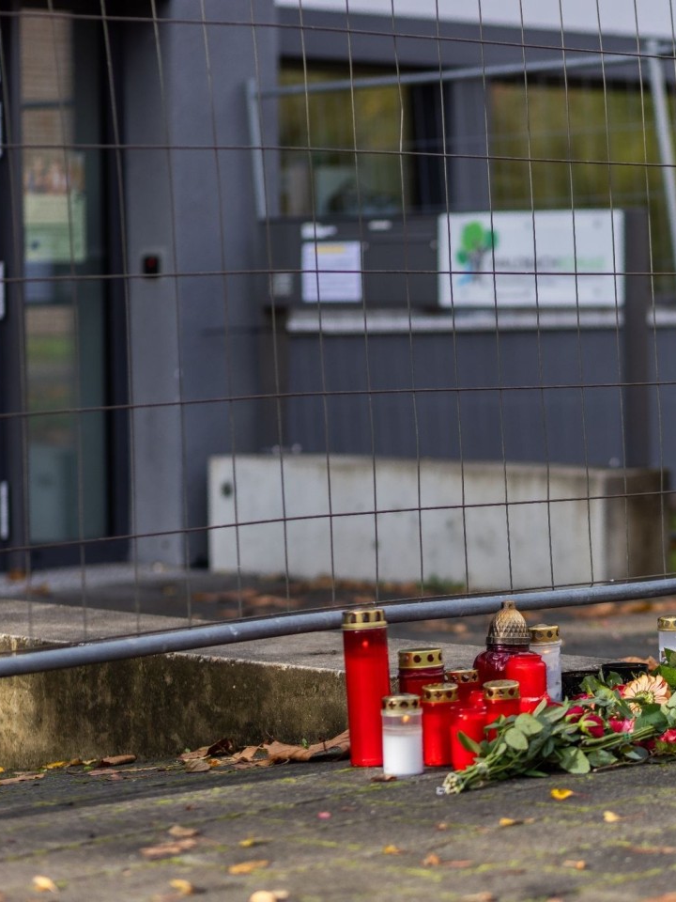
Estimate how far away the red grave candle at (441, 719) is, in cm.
455.9
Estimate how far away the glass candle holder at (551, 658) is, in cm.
486.3
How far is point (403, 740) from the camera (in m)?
4.48
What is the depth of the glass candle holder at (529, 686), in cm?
473.0
